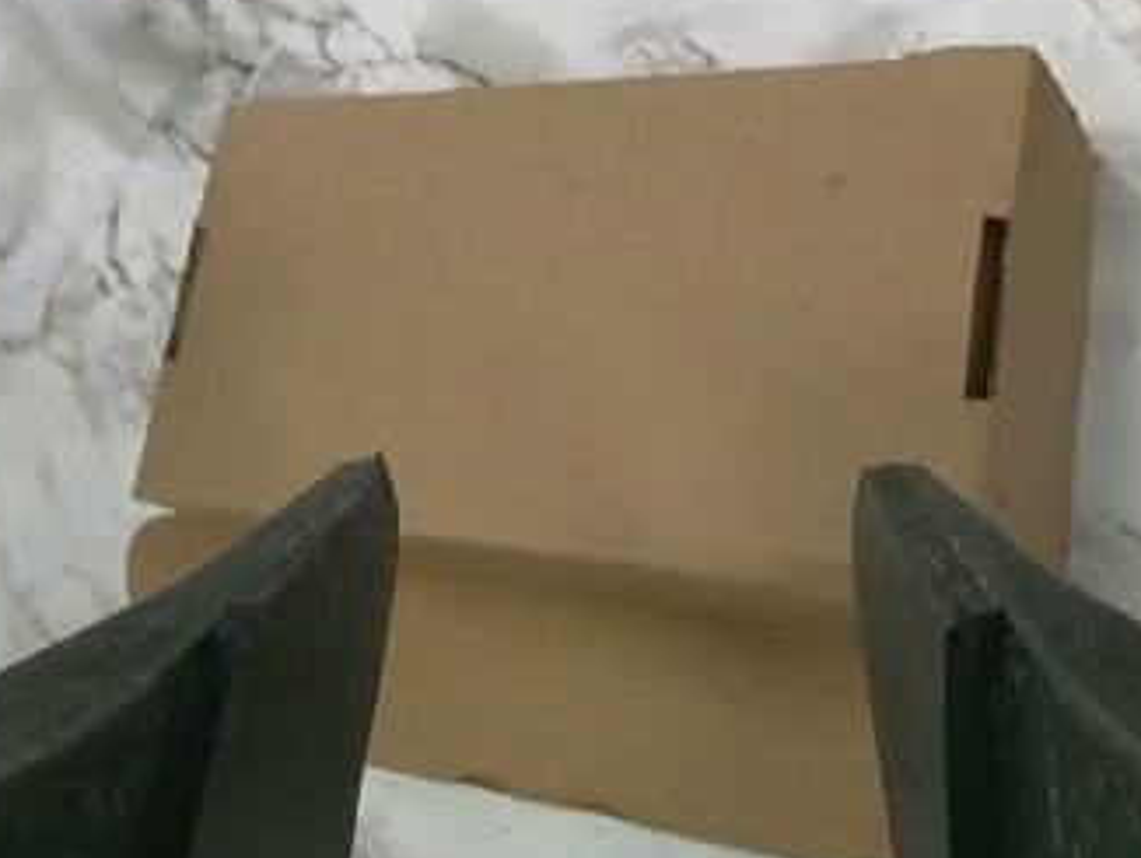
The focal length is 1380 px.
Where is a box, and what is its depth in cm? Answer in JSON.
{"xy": [628, 320], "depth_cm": 24.3}
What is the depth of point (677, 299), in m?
0.240
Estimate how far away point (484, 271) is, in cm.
26.0
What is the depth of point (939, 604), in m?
0.105
